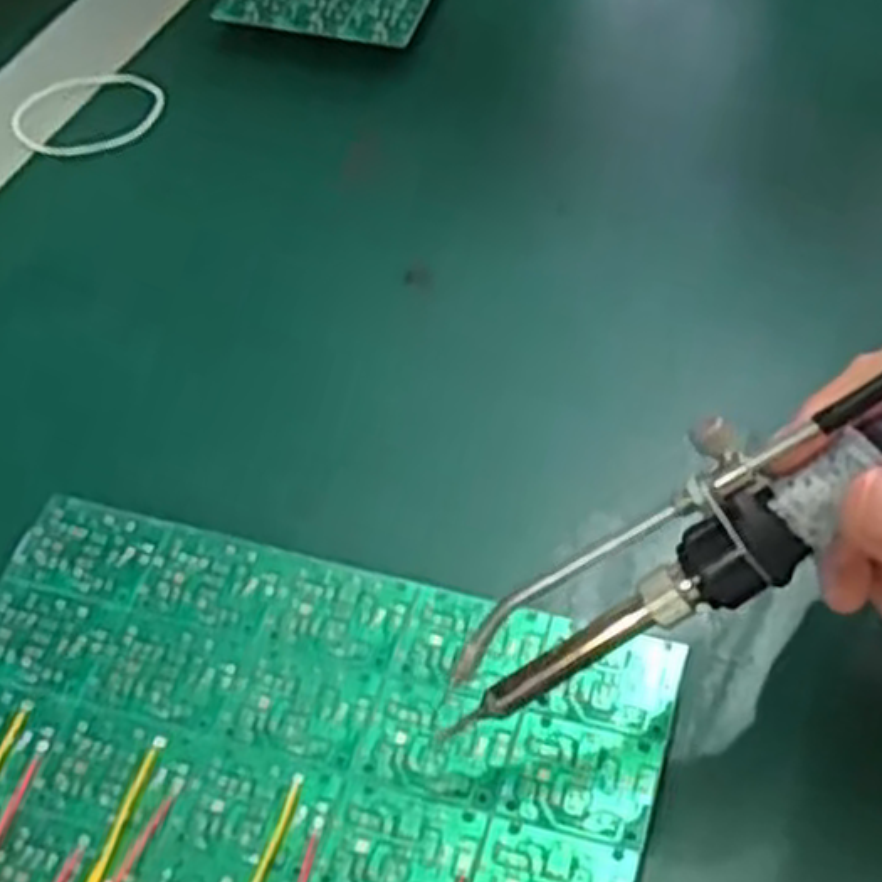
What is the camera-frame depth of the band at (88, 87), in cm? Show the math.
Opposite edges: (10, 128), (165, 102)
True span parallel to the image plane: about 5.7 cm
Span in the image = sqrt((165 - 10)^2 + (128 - 102)^2) = 157 px
Focal length: about 1280 px
Distance = focal length * true span / span in the image = 1280 * 5.7 / 157 = 46.5 cm
